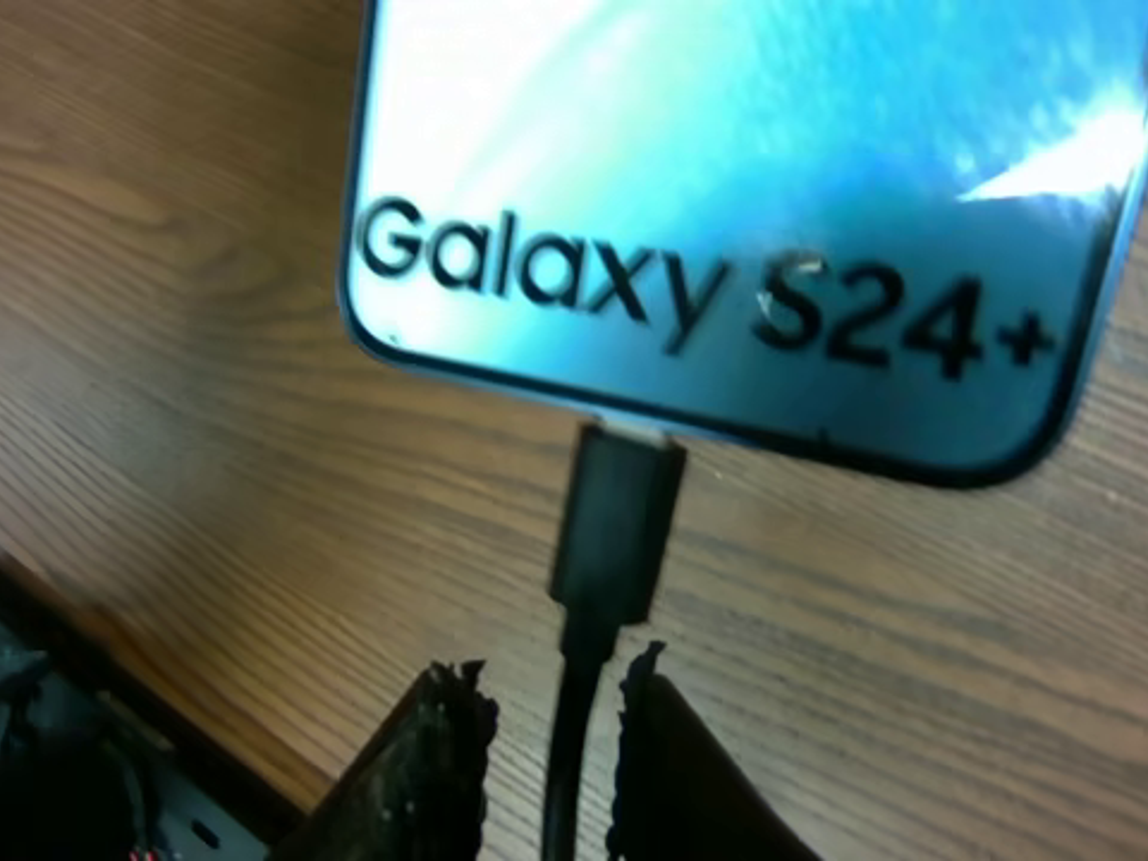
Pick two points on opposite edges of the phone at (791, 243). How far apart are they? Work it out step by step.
Real size ≈ 7.6 cm
Edges: (345, 243), (1125, 243)
Size in the image = 1125 − 345 = 780 px
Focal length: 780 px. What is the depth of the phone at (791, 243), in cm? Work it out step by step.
Depth = focal length × real size / size in the image = 780 × 7.6 / 780 = 7.6 cm
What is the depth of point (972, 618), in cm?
23.3
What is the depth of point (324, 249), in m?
0.32
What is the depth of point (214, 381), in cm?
33.9
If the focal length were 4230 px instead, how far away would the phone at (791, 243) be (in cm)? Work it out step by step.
Depth = focal length × real size / size in the image = 4230 × 7.6 / 780 = 41.2 cm
